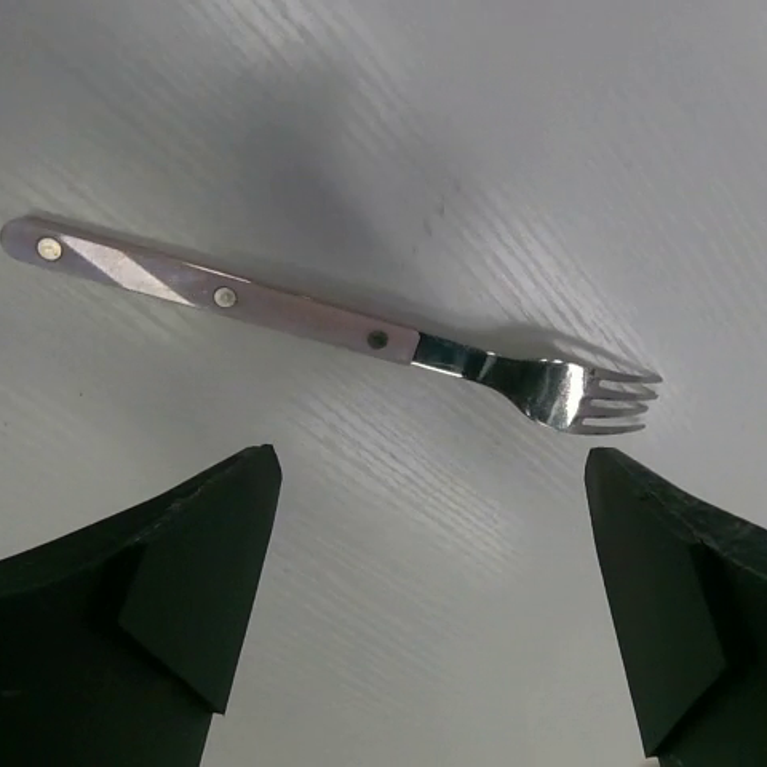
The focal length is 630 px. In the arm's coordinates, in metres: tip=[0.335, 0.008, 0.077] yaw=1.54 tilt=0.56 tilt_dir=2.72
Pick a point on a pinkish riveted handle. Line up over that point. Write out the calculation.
Pinkish riveted handle: at (37, 240)
Going straight down, the gripper lands at: (392, 371)
Error right in the image ~ -0.095 m
Error up in the image ~ 0.048 m
Image right, in the arm's axes = (cos(yaw), sin(yaw)) = (cos(1.54), sin(1.54)) = (0.031, 1.000)
Image up, in the arm's axes = (-sin(yaw), cos(yaw)) = (-1.000, 0.031)
Move = error right * image right + error up * image up = -0.095 * (0.031, 1.000) + 0.048 * (-1.000, 0.031) = (-0.051, -0.094) m
Target = tip + move = (0.335, 0.008) + (-0.051, -0.094) = (0.284, -0.086) m
Length of the move = sqrt((-0.051)**2 + (-0.094)**2) = 0.107 m
Lined up before the move (within 0.02 m)? 0.107 >= 0.02, so no
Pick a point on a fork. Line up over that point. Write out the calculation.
Fork: at (569, 398)
Going straight down, the gripper lands at: (392, 371)
Error right in the image ~ 0.059 m
Error up in the image ~ -0.012 m
Image right, in the arm's axes = (cos(yaw), sin(yaw)) = (cos(1.54), sin(1.54)) = (0.031, 1.000)
Image up, in the arm's axes = (-sin(yaw), cos(yaw)) = (-1.000, 0.031)
Move = error right * image right + error up * image up = 0.059 * (0.031, 1.000) + (-0.012) * (-1.000, 0.031) = (0.014, 0.059) m
Target = tip + move = (0.335, 0.008) + (0.014, 0.059) = (0.349, 0.067) m
Length of the move = sqrt(0.014**2 + 0.059**2) = 0.061 m
Lined up before the move (within 0.02 m)? 0.061 >= 0.02, so no
